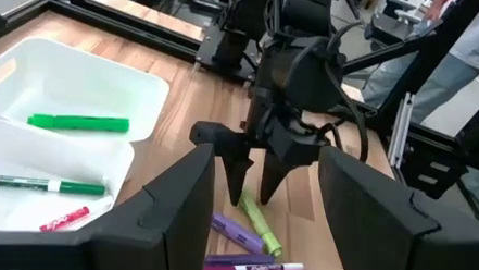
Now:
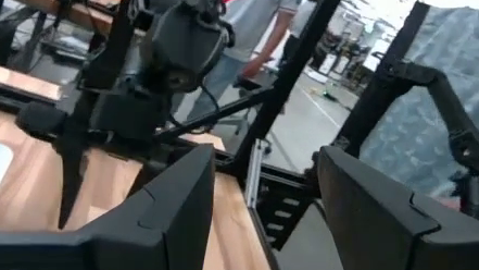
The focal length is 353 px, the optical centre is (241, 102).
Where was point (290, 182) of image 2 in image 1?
[439, 144]
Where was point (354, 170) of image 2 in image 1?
on the gripper
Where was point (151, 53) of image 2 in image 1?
moved
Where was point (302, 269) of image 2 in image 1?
hidden
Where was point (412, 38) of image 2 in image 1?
out of view
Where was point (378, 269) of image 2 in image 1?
on the gripper
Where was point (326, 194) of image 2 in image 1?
on the gripper
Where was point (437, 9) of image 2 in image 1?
out of view
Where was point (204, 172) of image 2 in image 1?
on the gripper
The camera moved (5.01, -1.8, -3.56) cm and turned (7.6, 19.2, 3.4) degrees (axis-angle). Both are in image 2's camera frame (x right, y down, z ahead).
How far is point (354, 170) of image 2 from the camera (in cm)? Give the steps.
In image 1: it moves with the camera, so can't triangulate
Depth ≈ 8.7 cm
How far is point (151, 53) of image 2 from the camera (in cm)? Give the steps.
In image 1: it moved, so can't triangulate
Depth ≈ 32.3 cm
